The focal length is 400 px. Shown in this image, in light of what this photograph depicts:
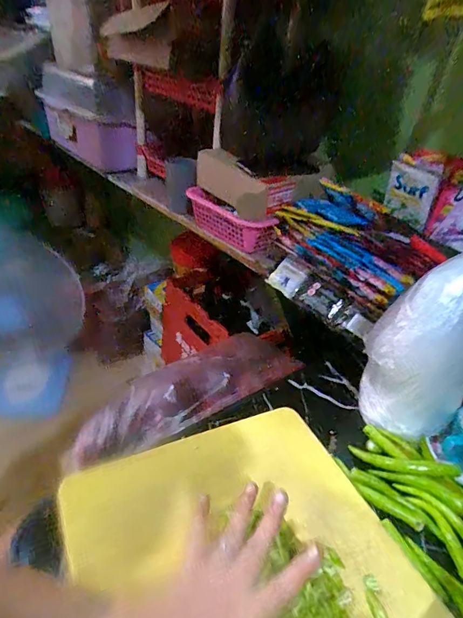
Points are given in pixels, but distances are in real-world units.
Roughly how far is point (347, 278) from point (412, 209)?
0.183 m

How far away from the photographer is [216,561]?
33.9cm

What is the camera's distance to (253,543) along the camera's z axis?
1.150ft

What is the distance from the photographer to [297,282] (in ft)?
2.239

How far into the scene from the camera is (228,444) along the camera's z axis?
47.1 cm

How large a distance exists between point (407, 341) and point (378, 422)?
129 mm

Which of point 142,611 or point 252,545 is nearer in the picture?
point 142,611

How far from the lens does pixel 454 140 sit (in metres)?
0.597

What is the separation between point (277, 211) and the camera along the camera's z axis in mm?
718

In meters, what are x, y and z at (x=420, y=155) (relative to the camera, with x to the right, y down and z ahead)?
(0.300, -0.243, 0.631)

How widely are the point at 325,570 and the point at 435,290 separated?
292mm

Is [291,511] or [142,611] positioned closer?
[142,611]

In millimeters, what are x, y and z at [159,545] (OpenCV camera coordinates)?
(-67, 220, 371)

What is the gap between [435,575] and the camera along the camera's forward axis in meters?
0.390

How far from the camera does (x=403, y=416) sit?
0.480 meters

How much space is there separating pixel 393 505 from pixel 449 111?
548 millimetres

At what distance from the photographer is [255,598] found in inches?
12.44

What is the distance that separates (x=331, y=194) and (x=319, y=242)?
108 mm

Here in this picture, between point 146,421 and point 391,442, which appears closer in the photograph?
point 391,442

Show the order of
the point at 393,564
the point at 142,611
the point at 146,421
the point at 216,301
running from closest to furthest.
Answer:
the point at 142,611
the point at 393,564
the point at 146,421
the point at 216,301

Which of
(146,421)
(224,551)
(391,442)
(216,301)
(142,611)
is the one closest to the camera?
(142,611)

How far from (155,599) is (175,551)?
53 mm

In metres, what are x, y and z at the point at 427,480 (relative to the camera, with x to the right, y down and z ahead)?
(0.221, 0.194, 0.450)
